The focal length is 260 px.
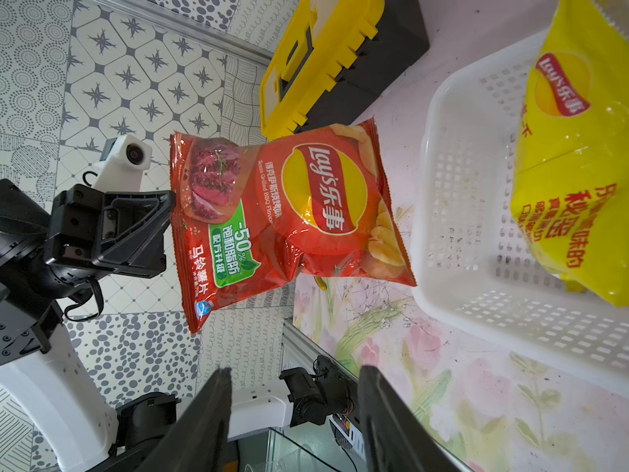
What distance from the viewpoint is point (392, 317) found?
0.50m

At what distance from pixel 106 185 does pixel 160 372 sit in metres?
0.60

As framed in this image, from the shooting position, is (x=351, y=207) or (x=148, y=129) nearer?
(x=351, y=207)

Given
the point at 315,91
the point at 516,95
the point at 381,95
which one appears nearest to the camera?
the point at 516,95

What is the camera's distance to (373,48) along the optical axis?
0.42 meters

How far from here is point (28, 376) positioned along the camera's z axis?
26.9 cm

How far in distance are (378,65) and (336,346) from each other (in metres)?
0.55

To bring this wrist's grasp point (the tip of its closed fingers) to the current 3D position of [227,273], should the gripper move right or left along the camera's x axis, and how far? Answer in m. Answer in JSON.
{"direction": "left", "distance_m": 0.065}

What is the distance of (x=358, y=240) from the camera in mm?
231

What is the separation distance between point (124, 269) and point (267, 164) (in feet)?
0.56

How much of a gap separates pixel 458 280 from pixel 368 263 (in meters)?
0.20

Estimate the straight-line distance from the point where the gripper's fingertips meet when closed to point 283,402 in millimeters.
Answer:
460

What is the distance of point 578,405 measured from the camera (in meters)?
0.30

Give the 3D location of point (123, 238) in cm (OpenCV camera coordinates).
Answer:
(-17.1, 0.2, 22.2)

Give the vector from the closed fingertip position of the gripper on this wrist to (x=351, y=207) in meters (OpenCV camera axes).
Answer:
(0.038, -0.072, 0.135)

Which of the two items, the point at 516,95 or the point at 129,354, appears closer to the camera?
the point at 516,95

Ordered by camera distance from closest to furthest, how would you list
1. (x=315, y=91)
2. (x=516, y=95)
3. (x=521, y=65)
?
(x=521, y=65), (x=516, y=95), (x=315, y=91)

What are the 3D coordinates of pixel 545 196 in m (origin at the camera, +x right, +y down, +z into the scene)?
(0.163, -0.026, 0.203)

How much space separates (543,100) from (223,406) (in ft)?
0.81

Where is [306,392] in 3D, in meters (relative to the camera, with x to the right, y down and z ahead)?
(-0.019, 0.285, 0.522)

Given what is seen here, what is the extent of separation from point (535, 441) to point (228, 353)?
679 mm

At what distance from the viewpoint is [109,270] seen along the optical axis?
24.4cm

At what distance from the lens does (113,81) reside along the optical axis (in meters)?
0.57

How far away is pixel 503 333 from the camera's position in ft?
0.87

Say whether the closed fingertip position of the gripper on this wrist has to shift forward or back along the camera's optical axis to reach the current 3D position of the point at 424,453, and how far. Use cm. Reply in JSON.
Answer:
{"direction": "back", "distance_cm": 3.4}

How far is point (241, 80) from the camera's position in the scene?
28.99 inches

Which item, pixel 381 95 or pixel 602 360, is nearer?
pixel 602 360
